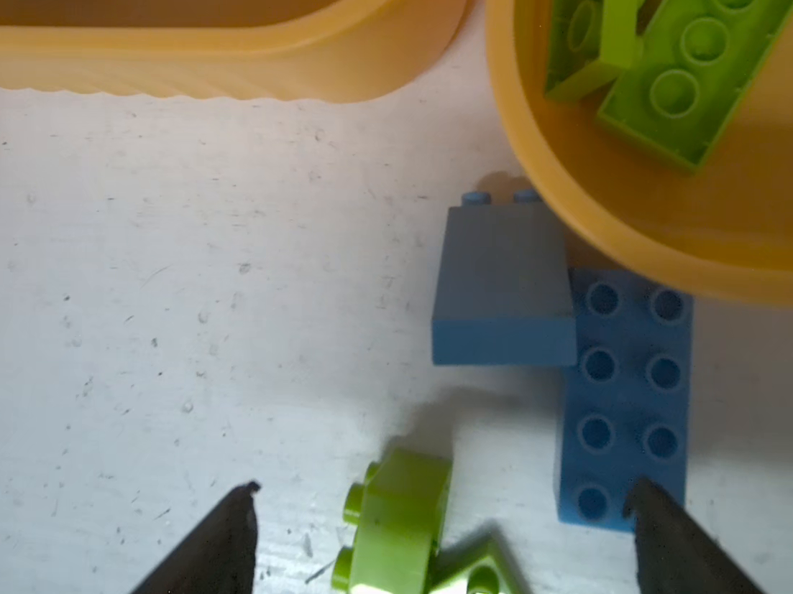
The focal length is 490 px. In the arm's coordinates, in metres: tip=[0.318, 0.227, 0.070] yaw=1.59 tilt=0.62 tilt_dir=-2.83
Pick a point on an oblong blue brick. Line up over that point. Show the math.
Oblong blue brick: pixel (627, 399)
Where the gripper would land: (480, 428)
Error right in the image ≈ 0.041 m
Error up in the image ≈ 0.012 m
Image right, in the arm's axes = (cos(yaw), sin(yaw)) = (cos(1.59), sin(1.59)) = (-0.019, 1.000)
Image up, in the arm's axes = (-sin(yaw), cos(yaw)) = (-1.000, -0.019)
Move = error right × image right + error up × image up = 0.041 × (-0.019, 1.000) + 0.012 × (-1.000, -0.019) = (-0.013, 0.041) m
Target = tip + move = (0.318, 0.227) + (-0.013, 0.041) = (0.305, 0.268) m
Distance to move = √((-0.013)² + 0.041²) = 0.043 m
Lined up already (within 0.02 m)? 0.043 ≥ 0.02, so no
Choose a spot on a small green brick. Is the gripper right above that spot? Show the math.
Small green brick: pixel (402, 519)
Where the gripper would land: (480, 428)
Error right in the image ≈ -0.016 m
Error up in the image ≈ -0.015 m
Image right, in the arm's axes = (cos(yaw), sin(yaw)) = (cos(1.59), sin(1.59)) = (-0.019, 1.000)
Image up, in the arm's axes = (-sin(yaw), cos(yaw)) = (-1.000, -0.019)
Move = error right × image right + error up × image up = -0.016 × (-0.019, 1.000) + (-0.015) × (-1.000, -0.019) = (0.015, -0.016) m
Target = tip + move = (0.318, 0.227) + (0.015, -0.016) = (0.333, 0.211) m
Distance to move = √(0.015² + (-0.016)²) = 0.022 m
Lined up (within 0.02 m)? 0.022 ≥ 0.02, so no
